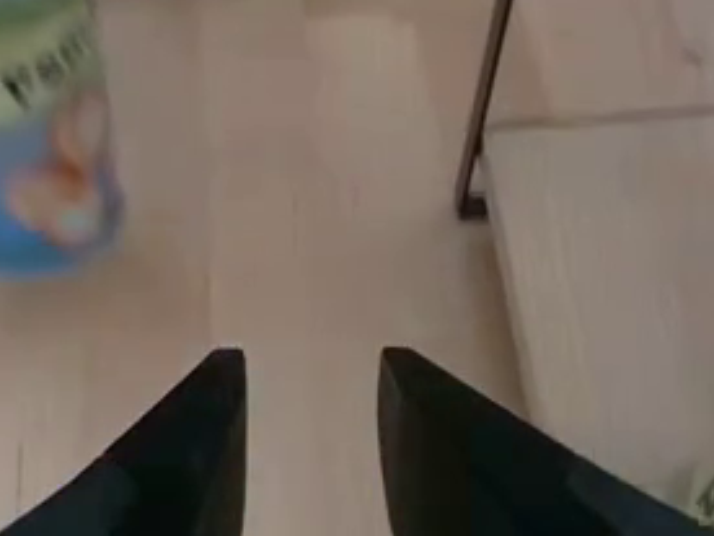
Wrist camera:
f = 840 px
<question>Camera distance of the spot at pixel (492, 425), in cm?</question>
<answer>8.5 cm</answer>
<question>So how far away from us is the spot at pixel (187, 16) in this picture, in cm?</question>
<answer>37.3 cm</answer>
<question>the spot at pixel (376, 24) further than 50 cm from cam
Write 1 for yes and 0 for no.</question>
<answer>0</answer>
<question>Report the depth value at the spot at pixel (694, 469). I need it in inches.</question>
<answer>9.3 in</answer>
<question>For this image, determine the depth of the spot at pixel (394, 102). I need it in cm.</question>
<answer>35.2 cm</answer>
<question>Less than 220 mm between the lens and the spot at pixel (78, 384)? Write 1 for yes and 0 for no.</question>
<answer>0</answer>
